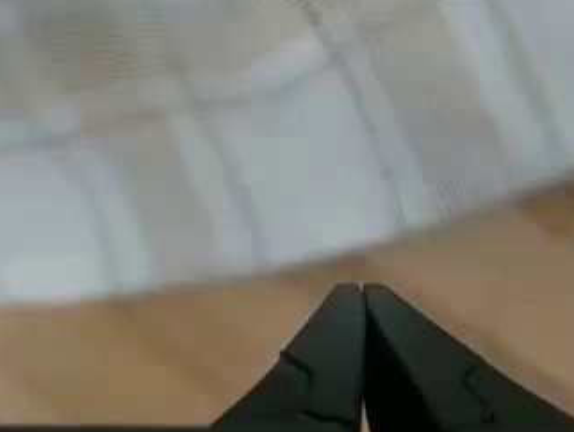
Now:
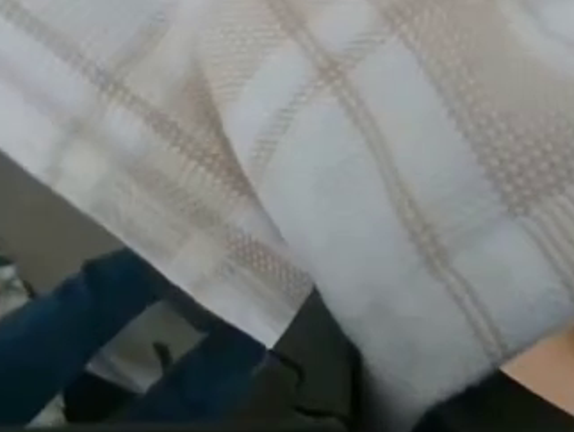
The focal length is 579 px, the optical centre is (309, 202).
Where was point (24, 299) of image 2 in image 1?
out of view
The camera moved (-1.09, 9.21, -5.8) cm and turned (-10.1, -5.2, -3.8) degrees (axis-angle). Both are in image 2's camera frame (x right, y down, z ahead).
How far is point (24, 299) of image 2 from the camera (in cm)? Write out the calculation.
Match in image 1: out of view, so can't triangulate
Depth ~ 207.7 cm
